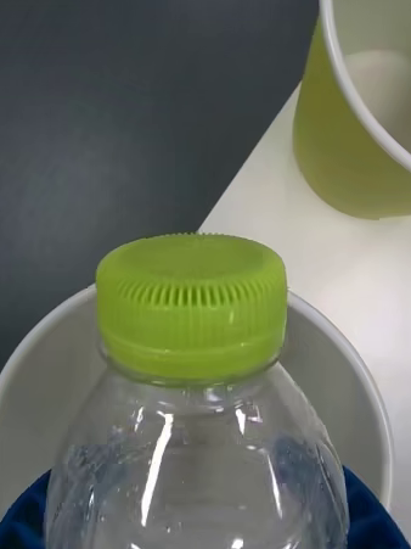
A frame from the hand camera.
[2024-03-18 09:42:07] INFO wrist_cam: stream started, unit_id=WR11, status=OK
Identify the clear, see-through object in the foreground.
It is a transparent plastic bottle.
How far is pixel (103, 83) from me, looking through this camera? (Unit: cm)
roughly 116.3cm
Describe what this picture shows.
A clear plastic bottle with a lime-green cap is seen close up in front of a round white container, with a yellow-green cup on a white surface at the upper right and a dark gray area at the upper left.
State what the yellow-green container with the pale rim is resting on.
It is resting on a white surface.
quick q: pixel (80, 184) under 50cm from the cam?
no
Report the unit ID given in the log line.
WR11
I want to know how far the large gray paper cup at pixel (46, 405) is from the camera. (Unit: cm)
roughly 28.4cm
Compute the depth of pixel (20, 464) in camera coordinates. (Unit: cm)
roughly 25.9cm
